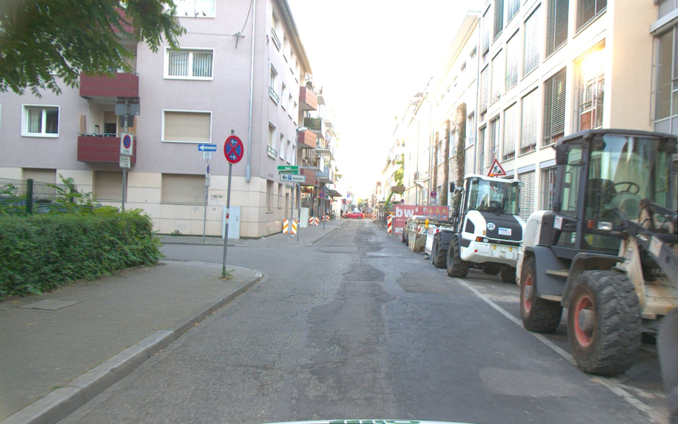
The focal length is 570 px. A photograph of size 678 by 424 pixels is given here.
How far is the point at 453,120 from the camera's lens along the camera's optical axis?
129ft

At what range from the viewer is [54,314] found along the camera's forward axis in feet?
26.7

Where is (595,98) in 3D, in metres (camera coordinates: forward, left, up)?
(17.37, -7.63, 3.19)

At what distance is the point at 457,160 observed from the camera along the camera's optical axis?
38850mm

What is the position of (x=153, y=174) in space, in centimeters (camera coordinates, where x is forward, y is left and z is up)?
(2643, 886, 150)

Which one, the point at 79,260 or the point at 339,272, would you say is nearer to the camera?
the point at 79,260

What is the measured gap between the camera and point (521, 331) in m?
8.25

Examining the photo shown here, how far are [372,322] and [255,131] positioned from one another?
19.0 metres

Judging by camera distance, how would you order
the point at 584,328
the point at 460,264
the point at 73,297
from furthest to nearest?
1. the point at 460,264
2. the point at 73,297
3. the point at 584,328

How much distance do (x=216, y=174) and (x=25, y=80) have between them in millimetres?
15693

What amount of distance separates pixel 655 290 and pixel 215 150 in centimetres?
2023

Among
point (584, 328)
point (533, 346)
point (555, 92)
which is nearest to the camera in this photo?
point (584, 328)

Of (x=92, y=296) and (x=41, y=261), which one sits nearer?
(x=41, y=261)

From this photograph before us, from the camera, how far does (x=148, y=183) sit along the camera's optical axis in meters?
26.4

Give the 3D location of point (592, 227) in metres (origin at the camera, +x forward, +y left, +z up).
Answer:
(6.71, -2.91, -0.21)

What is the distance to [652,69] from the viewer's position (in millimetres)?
15728

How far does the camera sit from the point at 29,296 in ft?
27.5

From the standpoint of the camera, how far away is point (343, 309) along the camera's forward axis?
963 cm

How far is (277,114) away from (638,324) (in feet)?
87.3

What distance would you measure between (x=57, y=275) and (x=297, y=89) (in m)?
31.4

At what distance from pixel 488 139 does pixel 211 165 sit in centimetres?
1546

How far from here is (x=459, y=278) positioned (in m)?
14.2

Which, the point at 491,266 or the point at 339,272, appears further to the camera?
the point at 339,272
